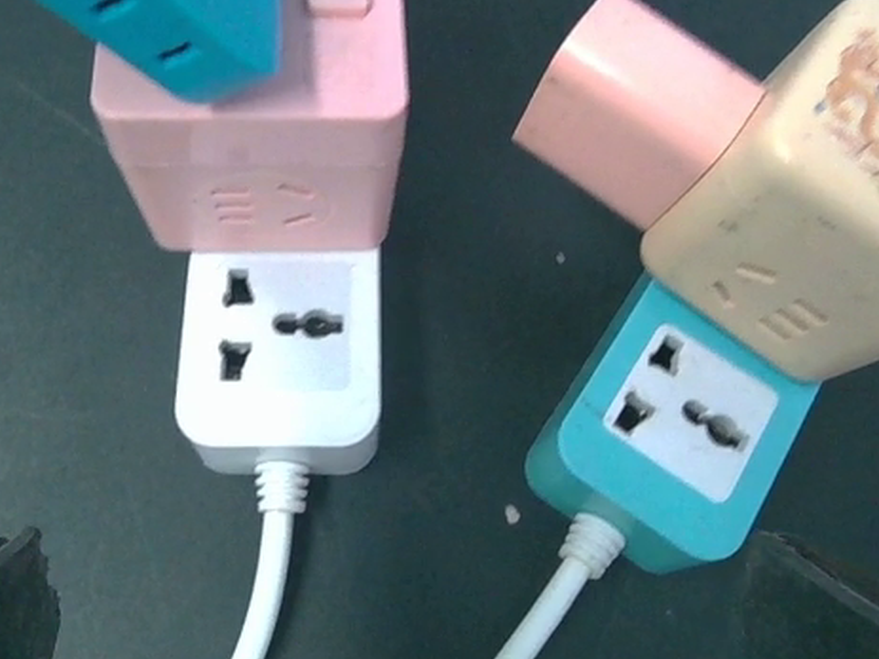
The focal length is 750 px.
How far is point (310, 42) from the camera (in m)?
0.142
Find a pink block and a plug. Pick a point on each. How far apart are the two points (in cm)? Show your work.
Pink block: pixel (636, 105), depth ~ 16.0 cm
Plug: pixel (671, 433), depth ~ 17.8 cm
Difference in the image plane ~ 7.5 cm
Depth difference = 17.8 - 16.0 = 1.8 cm
Distance = sqrt(difference in the image plane**2 + depth difference**2) = sqrt(7.5**2 + 1.8**2) = 7.7 cm
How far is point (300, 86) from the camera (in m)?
0.139
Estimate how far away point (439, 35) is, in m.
0.261
